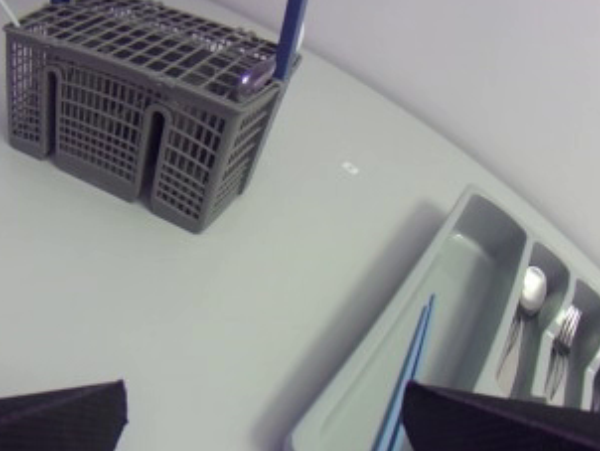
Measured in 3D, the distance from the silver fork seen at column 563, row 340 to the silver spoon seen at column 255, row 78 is 15.5 in.
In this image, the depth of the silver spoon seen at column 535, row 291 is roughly 16.3 in.
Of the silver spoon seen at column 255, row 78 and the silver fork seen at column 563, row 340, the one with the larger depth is the silver fork.
